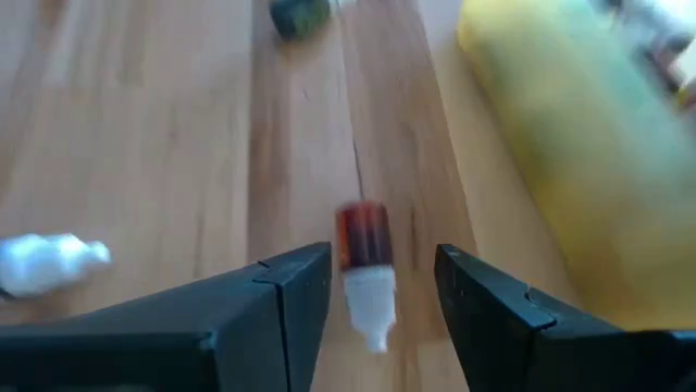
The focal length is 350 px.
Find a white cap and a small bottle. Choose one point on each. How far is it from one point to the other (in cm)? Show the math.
White cap: at (368, 281), depth ~ 11.2 cm
Small bottle: at (361, 217), depth ~ 12.1 cm
Offset in the image plane ~ 2.0 cm
Depth offset = 12.1 - 11.2 = 0.9 cm
Distance = sqrt(offset in the image plane**2 + depth offset**2) = sqrt(2.0**2 + 0.9**2) = 2.2 cm
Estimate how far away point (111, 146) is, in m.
0.141
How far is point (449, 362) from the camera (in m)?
0.121
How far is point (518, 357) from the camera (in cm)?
6.3
